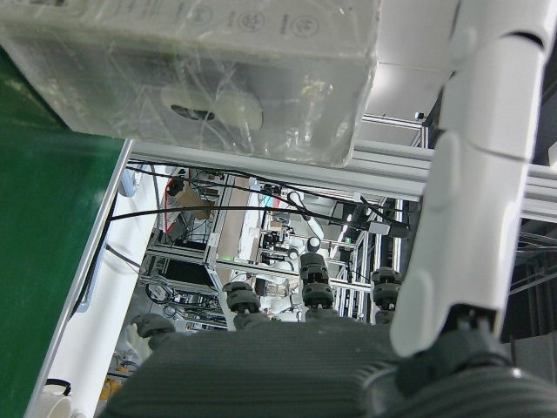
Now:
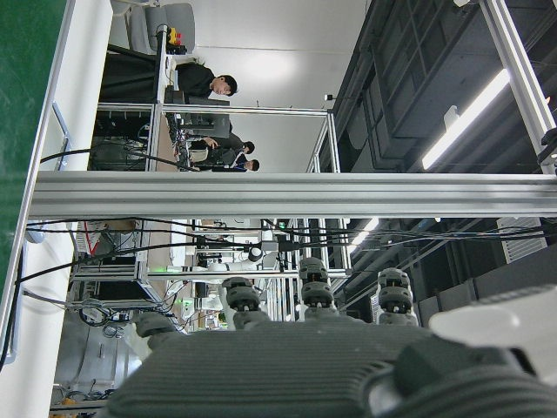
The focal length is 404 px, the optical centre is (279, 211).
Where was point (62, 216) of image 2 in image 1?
[162, 157]
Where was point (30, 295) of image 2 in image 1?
[111, 251]
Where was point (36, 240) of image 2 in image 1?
[127, 193]
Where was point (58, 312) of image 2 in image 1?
[132, 274]
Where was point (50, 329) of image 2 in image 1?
[123, 290]
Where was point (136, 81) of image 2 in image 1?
hidden
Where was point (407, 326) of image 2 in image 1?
on the gripper
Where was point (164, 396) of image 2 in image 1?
on the gripper
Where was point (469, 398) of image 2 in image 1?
on the gripper
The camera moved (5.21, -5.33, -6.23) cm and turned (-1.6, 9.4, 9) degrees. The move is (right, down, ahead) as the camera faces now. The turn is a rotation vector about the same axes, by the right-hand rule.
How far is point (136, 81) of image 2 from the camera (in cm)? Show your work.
Match in image 1: hidden, so can't triangulate
Depth ≈ 277.9 cm
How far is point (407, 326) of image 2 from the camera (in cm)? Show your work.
Match in image 1: it moves with the camera, so can't triangulate
Depth ≈ 10.7 cm
